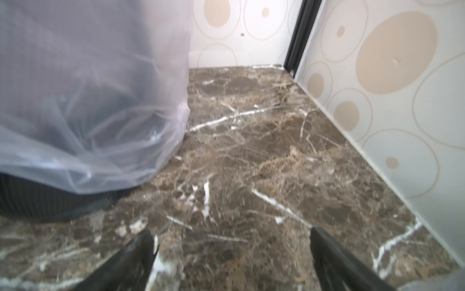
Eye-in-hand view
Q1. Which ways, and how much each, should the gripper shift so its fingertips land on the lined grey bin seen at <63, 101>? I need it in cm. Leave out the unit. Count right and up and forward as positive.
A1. -8.8, +6.9, +2.1

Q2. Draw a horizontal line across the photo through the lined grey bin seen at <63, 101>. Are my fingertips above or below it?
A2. below

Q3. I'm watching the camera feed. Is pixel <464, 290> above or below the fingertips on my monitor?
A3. below

